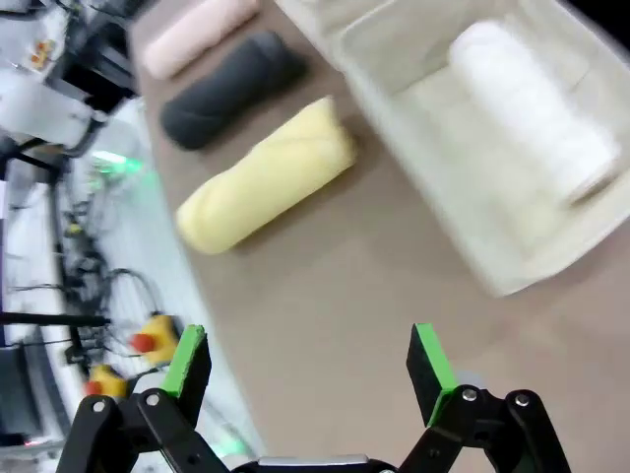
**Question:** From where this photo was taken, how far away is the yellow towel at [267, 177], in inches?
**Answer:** 14.5 in

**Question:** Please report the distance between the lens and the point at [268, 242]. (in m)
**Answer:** 0.430 m

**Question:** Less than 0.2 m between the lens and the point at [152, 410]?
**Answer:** yes

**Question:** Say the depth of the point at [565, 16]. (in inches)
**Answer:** 8.9 in

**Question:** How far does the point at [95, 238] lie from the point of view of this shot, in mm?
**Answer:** 797 mm

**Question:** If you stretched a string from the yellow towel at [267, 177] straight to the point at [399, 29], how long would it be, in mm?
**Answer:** 210 mm

